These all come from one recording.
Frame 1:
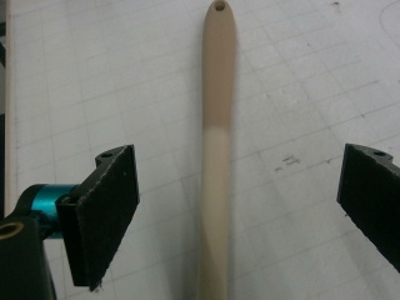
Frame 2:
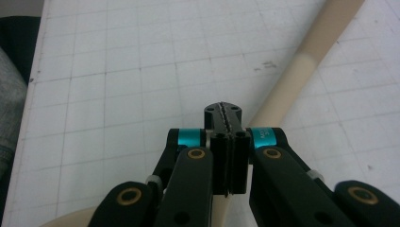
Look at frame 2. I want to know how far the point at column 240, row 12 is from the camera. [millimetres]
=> 153
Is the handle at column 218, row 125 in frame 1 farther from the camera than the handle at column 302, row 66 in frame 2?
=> Yep
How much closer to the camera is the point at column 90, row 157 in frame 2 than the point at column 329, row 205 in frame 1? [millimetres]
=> 23
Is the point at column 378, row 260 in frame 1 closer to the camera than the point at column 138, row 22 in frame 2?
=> Yep
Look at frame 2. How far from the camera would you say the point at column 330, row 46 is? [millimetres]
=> 140
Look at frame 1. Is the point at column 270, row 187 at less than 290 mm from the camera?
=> Yep
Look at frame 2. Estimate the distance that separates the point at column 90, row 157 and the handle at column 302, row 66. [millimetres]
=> 140
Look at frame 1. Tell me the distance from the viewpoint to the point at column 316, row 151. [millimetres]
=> 151
